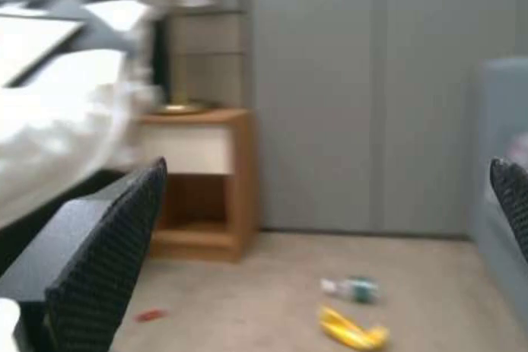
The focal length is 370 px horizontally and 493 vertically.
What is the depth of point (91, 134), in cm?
109.2
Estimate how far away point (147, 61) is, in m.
1.522
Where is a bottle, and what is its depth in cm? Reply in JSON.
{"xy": [350, 288], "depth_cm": 122.9}
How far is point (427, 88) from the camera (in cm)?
149.4
